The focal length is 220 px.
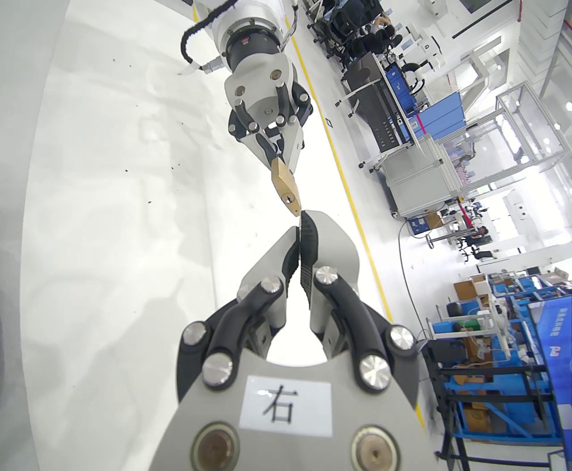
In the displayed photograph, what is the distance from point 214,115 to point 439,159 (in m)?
3.079

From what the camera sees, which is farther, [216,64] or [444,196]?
[444,196]

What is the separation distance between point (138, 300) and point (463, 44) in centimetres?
743.6

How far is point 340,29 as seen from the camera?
3.327 metres

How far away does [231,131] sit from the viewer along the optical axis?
21.5 centimetres

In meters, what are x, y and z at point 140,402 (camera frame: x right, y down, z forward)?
(-0.144, 0.171, 0.182)

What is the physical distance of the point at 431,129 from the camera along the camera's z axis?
219.08 inches

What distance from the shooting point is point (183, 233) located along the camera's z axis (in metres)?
0.268

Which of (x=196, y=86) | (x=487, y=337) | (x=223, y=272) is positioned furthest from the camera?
(x=487, y=337)

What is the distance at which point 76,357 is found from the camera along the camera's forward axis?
16.4cm

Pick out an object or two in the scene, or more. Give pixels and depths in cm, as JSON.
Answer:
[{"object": "brass padlock", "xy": [286, 189], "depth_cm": 18.1}]

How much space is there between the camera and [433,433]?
183.2 centimetres

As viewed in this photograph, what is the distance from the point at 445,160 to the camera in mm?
2619

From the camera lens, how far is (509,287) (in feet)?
13.244

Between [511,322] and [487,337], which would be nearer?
[487,337]

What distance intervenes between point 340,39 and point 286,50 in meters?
1.665

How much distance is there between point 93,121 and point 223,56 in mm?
177

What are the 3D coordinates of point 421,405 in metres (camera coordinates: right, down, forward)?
(1.203, 1.700, 1.841)
